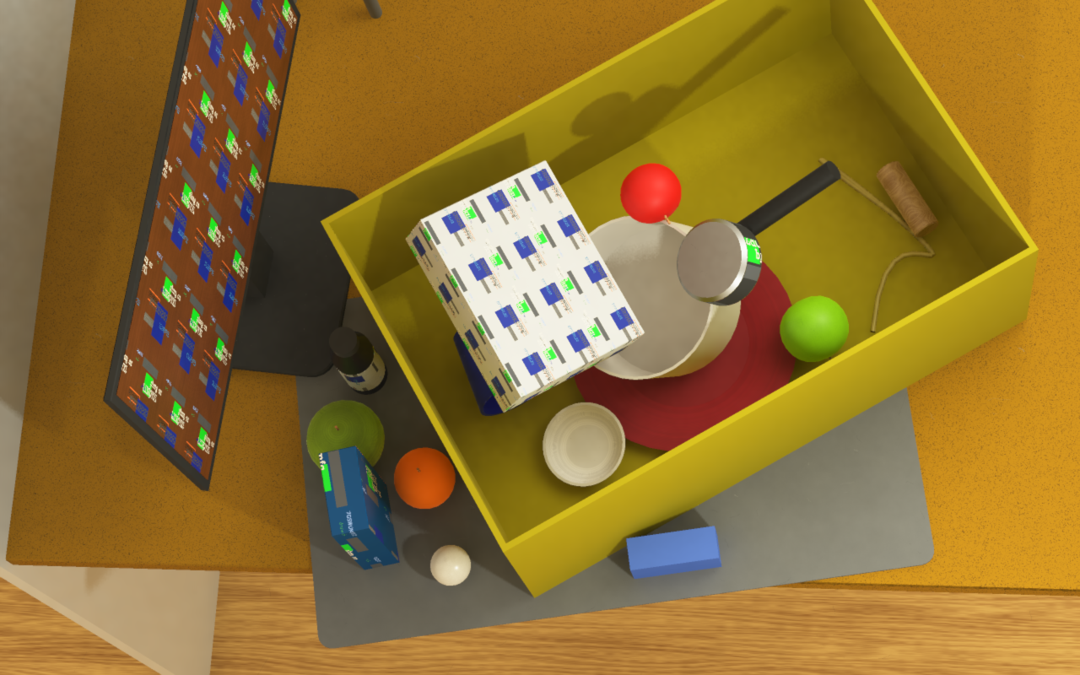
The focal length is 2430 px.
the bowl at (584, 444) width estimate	0.09 meters
